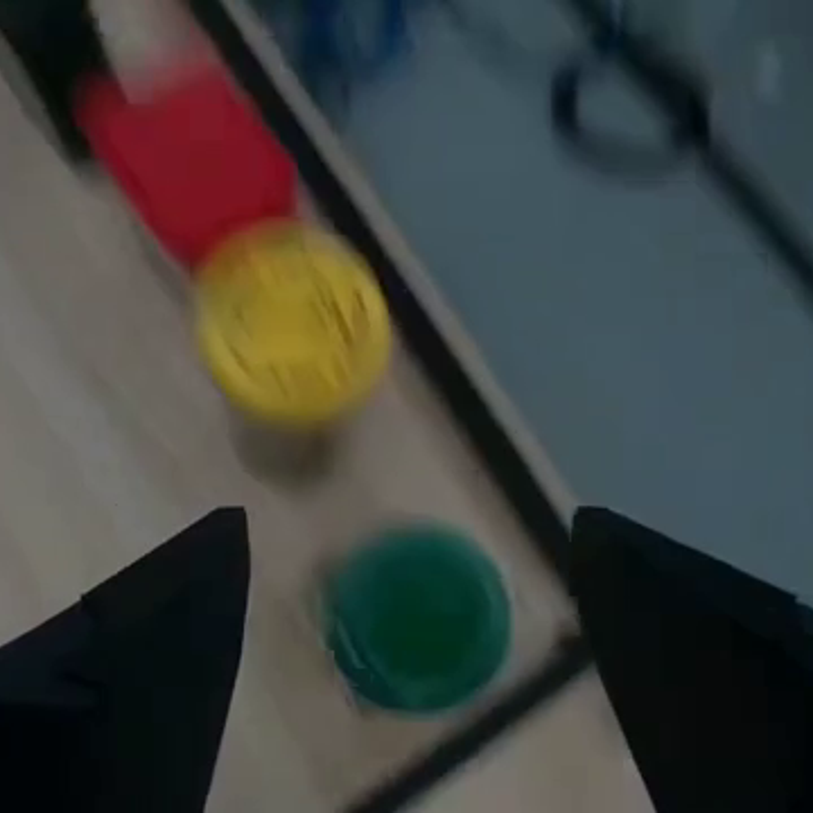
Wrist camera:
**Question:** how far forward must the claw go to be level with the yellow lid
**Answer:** Approximately 7.1 centimetres.

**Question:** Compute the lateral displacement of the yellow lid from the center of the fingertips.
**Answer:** 2.1 centimetres to the left.

